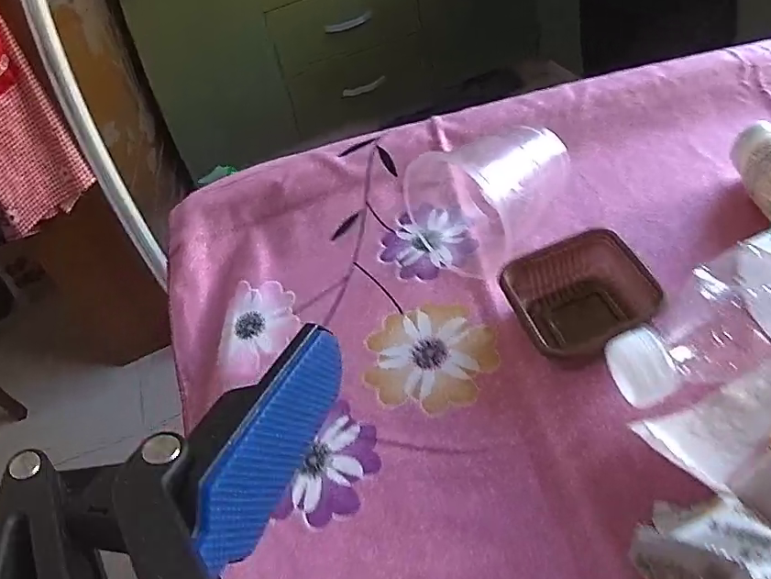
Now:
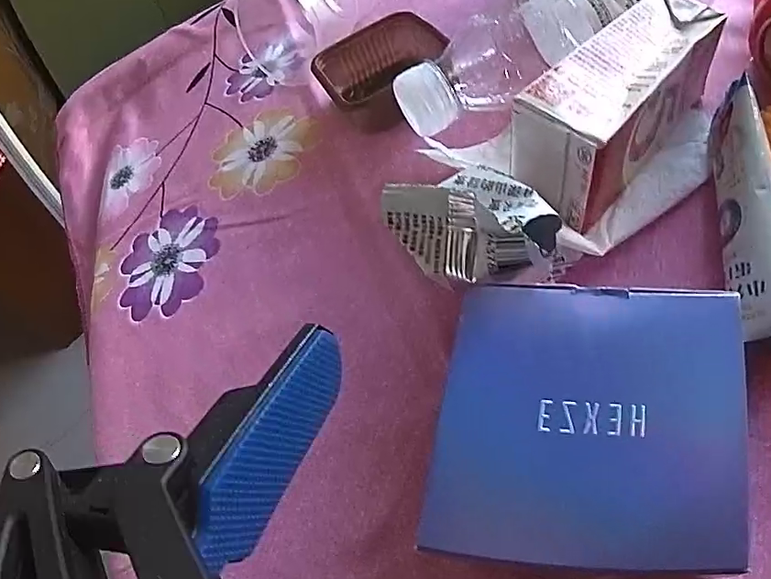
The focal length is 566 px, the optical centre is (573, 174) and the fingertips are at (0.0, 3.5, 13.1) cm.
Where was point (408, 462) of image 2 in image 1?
out of view
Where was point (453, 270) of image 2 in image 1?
out of view
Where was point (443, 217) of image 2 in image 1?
[701, 573]
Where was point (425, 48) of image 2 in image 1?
[624, 274]
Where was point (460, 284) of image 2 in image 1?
out of view
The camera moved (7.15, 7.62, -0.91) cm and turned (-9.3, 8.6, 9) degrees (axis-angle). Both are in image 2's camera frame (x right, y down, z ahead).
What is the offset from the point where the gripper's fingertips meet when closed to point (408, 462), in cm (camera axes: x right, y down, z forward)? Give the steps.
Same point in image 1: out of view, so can't triangulate
Depth ~ 17.0 cm
Right of the camera ~ -5.7 cm
Down from the camera ~ 9.9 cm
From the fingertips = (right, down, depth) - fingertips = (-5.7, 9.9, 17.0) - (0.0, 3.5, 13.1) = (-5.7, 6.4, 3.9) cm
If I closed now, would that point be between the fingertips? no
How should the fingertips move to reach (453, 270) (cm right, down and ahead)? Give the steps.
Same point in image 1: out of view, so can't triangulate
Depth ~ 16.6 cm
Right of the camera = (x - centre x) * depth / focal length = (453 - 573) * 16.6 / 566 = -3.5 cm
Down from the camera = (y - centre y) * depth / focal length = (270 - 174) * 16.6 / 566 = 2.8 cm
From the fingertips = (right, down, depth) - fingertips = (-3.5, 2.8, 16.6) - (0.0, 3.5, 13.1) = (-3.5, -0.7, 3.5) cm
If I closed now, would that point be between the fingertips? no
